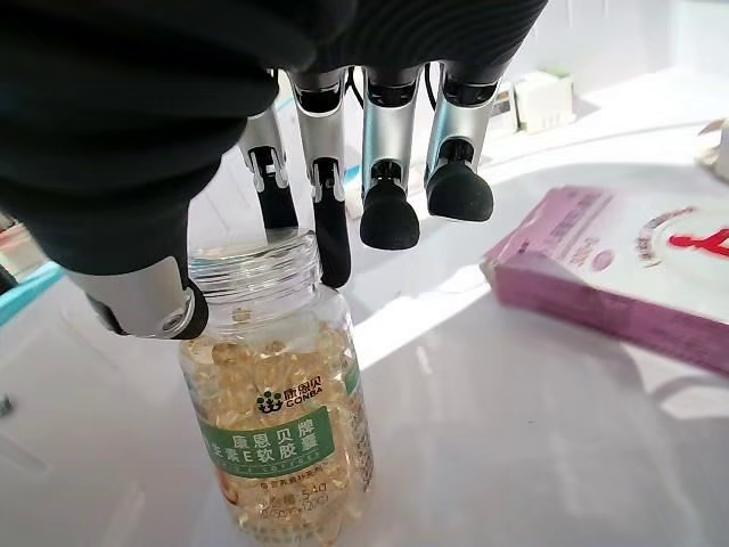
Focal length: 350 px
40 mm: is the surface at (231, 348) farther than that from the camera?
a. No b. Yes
b
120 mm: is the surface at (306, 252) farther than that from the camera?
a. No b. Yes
a
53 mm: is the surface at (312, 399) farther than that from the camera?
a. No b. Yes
b
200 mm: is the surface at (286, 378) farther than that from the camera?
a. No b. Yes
a
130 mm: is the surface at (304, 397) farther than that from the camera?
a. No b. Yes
a
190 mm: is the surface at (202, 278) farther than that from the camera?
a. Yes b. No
b
